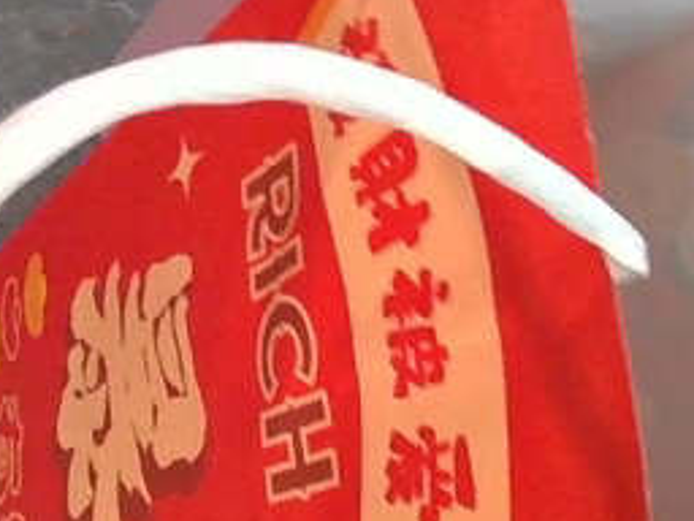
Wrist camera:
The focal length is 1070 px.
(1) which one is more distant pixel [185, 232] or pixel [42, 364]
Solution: Pixel [42, 364], by depth.
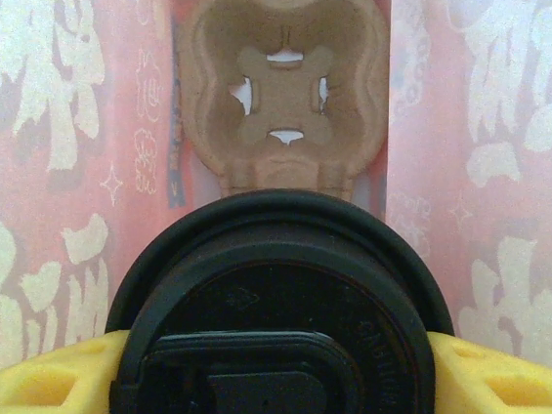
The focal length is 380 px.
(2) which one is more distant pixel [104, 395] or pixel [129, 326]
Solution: Pixel [129, 326], by depth.
